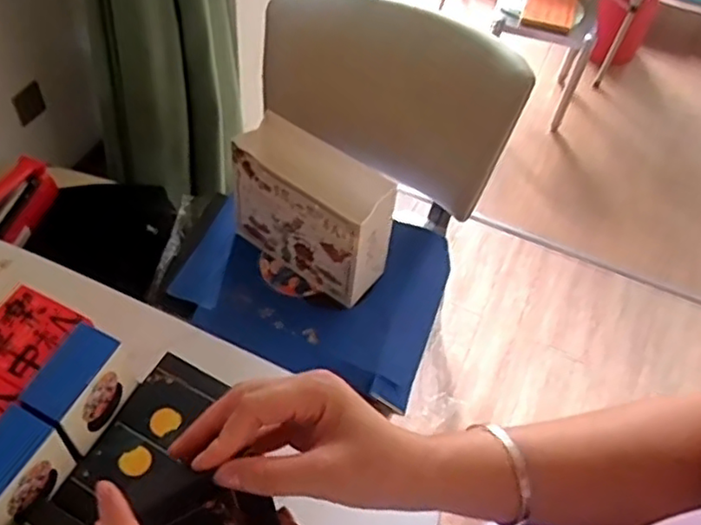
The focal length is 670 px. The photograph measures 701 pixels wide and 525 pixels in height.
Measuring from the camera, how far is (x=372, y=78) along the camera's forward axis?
109.7cm

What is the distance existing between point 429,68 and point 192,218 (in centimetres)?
55.5

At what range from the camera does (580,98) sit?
2180 millimetres

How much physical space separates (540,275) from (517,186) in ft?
0.960

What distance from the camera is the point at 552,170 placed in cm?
193.2

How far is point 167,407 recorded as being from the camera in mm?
623

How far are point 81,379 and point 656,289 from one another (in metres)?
1.486

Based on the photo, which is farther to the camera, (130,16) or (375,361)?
(130,16)

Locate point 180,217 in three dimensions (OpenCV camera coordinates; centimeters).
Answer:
(-33.8, -8.9, 130.4)

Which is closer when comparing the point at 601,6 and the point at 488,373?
the point at 488,373

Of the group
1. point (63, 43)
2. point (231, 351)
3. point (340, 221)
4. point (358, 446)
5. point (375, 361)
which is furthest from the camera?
point (63, 43)

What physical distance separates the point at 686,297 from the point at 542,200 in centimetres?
45.0

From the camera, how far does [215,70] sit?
4.640 ft

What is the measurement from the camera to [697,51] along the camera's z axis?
2229mm

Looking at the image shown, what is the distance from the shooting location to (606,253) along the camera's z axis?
188.1cm

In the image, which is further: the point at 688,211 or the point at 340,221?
the point at 688,211

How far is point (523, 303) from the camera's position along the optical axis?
1.692 metres

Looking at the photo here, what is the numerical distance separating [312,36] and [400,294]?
0.446m

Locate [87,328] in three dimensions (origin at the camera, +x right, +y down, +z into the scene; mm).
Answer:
(-235, 59, 578)

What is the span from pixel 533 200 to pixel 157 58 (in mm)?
1098

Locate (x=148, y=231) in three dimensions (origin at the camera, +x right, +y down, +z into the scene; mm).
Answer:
(-380, -58, 1227)

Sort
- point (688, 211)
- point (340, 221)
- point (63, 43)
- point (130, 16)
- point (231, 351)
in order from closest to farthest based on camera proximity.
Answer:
point (231, 351)
point (340, 221)
point (130, 16)
point (63, 43)
point (688, 211)

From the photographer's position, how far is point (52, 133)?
1.609 m
